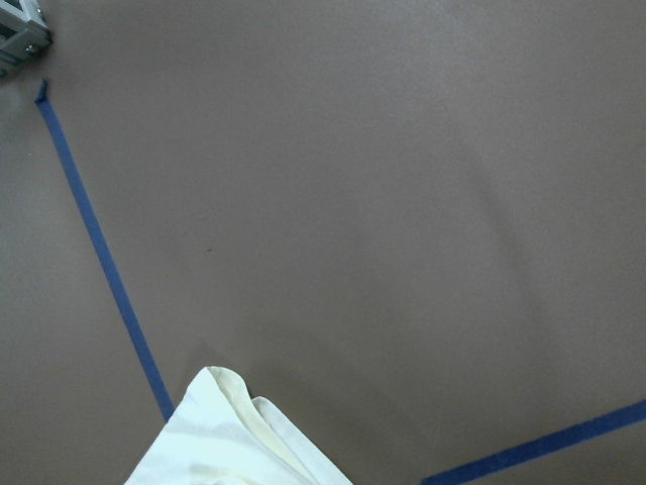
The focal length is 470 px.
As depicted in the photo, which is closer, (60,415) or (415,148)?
(415,148)

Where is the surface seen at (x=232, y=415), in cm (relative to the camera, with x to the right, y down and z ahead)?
(-5.8, 11.1, 29.5)

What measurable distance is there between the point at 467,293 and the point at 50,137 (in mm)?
313

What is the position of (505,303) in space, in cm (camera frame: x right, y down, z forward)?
(10.5, 3.6, 27.0)

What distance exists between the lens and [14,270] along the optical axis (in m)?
0.348

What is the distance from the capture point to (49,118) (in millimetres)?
343

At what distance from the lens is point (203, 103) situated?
12.44 inches

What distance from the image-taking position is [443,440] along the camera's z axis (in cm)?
27.5

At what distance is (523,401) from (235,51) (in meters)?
0.282

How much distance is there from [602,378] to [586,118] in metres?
0.145

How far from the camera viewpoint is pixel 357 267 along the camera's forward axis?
0.952 ft

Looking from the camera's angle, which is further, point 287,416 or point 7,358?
point 7,358

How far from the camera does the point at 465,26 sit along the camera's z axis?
0.278 meters

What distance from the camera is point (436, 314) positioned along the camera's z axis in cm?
27.9

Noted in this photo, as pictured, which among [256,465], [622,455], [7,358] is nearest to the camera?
[622,455]

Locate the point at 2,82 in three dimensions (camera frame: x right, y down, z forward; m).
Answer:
(-0.245, -0.121, 0.354)

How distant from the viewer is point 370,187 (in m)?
0.289

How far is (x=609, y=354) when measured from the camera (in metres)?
0.257

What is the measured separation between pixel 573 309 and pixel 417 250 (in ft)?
0.303

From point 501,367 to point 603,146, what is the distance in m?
0.137

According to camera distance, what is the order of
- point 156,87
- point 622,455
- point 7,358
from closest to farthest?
point 622,455 < point 156,87 < point 7,358

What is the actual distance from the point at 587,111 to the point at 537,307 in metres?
0.114
